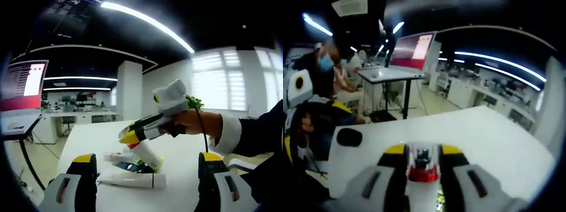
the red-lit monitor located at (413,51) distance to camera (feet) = 1.5
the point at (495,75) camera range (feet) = 11.0
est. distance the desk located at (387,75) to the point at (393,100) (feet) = 5.6
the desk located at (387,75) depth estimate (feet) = 1.1
